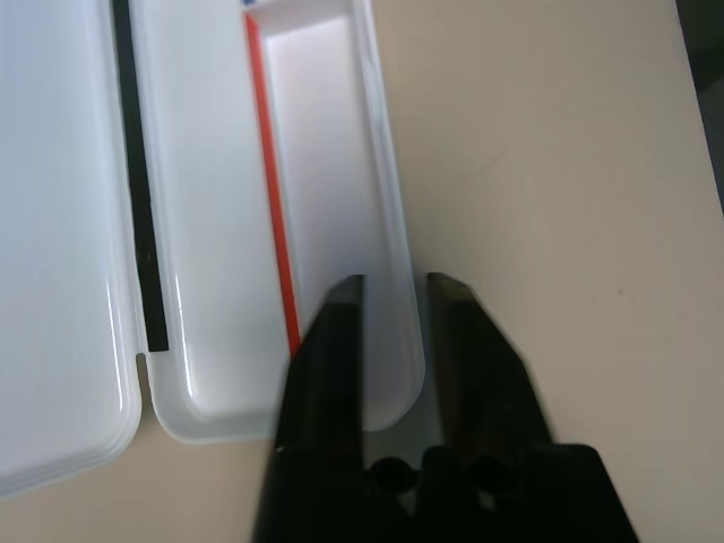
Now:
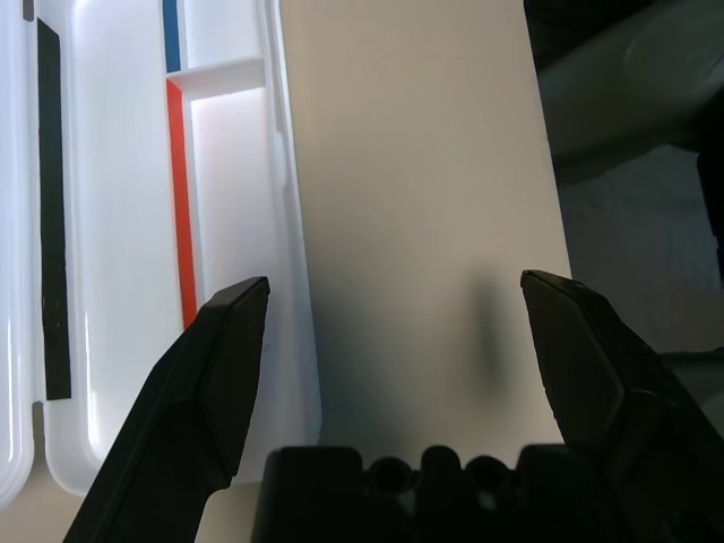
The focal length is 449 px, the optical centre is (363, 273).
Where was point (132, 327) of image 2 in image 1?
[224, 280]
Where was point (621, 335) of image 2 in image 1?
on the gripper
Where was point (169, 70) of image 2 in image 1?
[245, 2]
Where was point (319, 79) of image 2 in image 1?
[406, 4]
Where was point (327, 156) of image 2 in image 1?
[418, 91]
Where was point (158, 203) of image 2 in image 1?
[242, 150]
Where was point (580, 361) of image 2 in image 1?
on the gripper
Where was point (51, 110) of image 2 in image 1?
[128, 57]
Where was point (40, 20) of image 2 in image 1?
out of view
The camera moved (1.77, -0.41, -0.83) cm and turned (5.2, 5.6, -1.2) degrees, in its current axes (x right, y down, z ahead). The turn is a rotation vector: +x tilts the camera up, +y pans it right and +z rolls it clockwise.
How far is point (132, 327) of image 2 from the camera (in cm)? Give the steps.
Same point in image 1: (224, 280)
Lens distortion: small
Without the rotation = (224, 280) rotated by (-5.2, -5.6, 1.2) degrees = (173, 318)
Parallax in x = 173 - 132 = 41 px
Pixels from centre = 173 - 363 = -190 px
Depth = (focal length * move right - pixels from centre * move ahead) / parallax = (449 * 1.77 - (-190) * (-0.83)) / 41 = (794.73 - 157.7) / 41 = 637.03 / 41 = 15.5 cm
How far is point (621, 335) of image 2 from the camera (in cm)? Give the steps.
Same point in image 1: it moves with the camera, so can't triangulate
Depth by eye: about 8.4 cm
